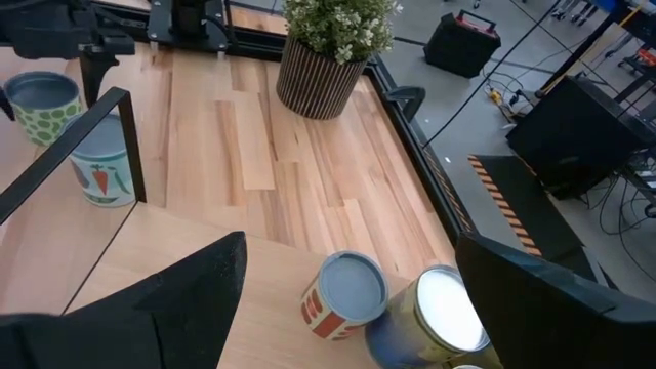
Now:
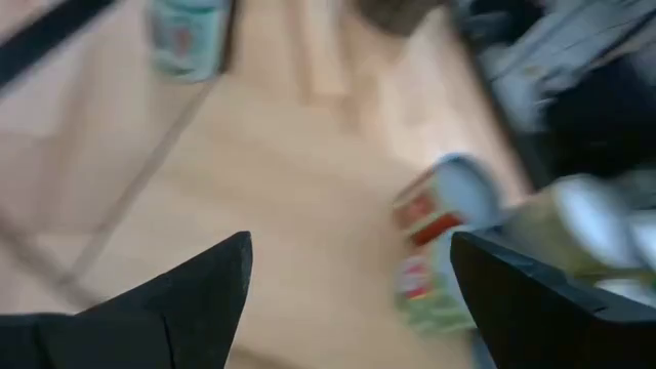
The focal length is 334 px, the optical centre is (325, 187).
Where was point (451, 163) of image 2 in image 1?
[342, 259]
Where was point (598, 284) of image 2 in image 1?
out of view
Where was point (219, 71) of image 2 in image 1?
[137, 198]
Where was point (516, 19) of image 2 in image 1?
[471, 54]
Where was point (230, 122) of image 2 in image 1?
[143, 248]
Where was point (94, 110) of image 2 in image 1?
[24, 250]
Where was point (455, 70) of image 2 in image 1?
[382, 138]
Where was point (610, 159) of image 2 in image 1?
[581, 172]
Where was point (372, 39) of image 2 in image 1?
[298, 125]
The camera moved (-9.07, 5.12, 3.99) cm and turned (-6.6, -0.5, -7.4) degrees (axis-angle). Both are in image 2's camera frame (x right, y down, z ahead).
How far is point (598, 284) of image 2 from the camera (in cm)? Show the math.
In image 1: out of view, so can't triangulate
Depth by eye ≈ 20.1 cm
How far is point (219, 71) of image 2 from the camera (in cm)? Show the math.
In image 1: (137, 198)
Lens distortion: small
Corrected for the turn = (137, 198) rotated by (6.6, 0.5, 7.4) degrees = (142, 135)
Disparity in x = 142 − 219 = -77 px
Pixels from centre = 142 − 325 = -183 px
Depth = (focal length × move right − pixels from centre × move ahead) ÷ disparity = (334 × (-9.07) − (-183) × 3.99) ÷ (-77) = (-3029.38 − (-730.17)) ÷ (-77) = -2299.21 ÷ (-77) = 29.9 cm
